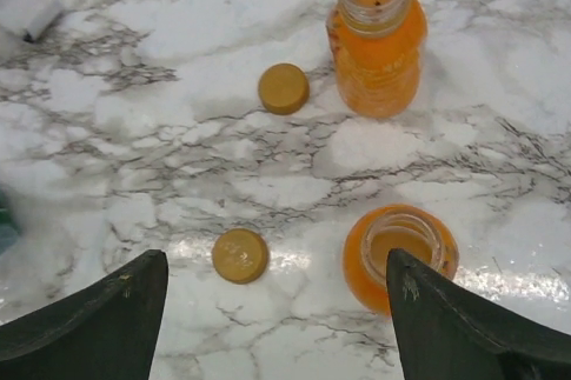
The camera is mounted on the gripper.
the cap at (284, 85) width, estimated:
4 centimetres.
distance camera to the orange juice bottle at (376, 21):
25 centimetres.
